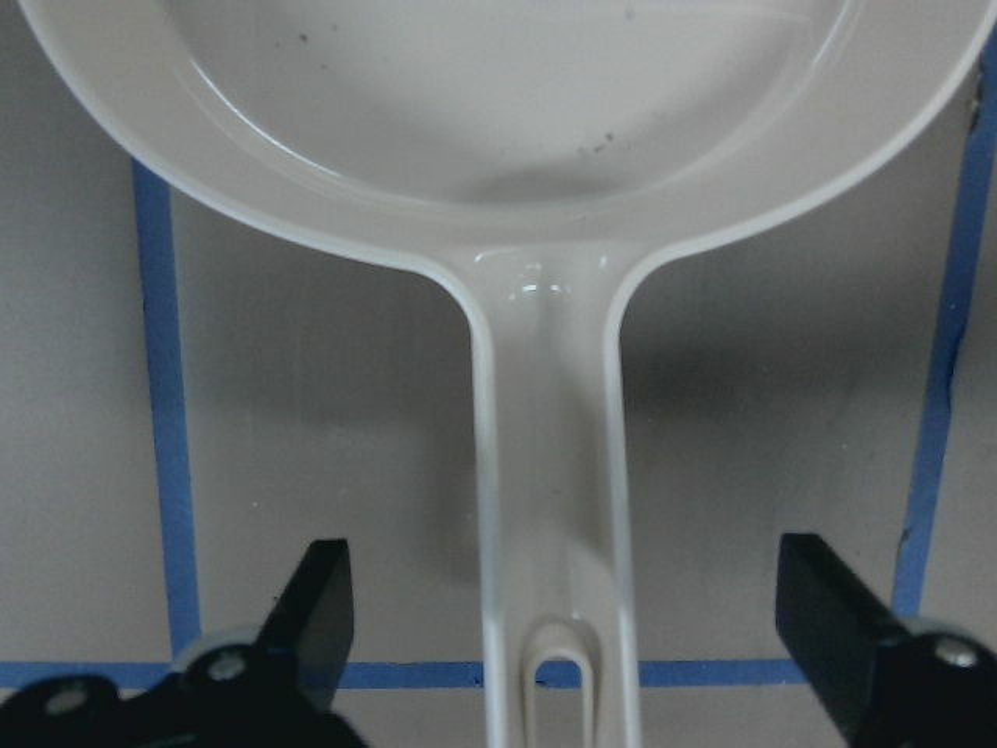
In the gripper frame, the vertical correction needed to align with the handle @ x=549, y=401 is 33 millimeters up.
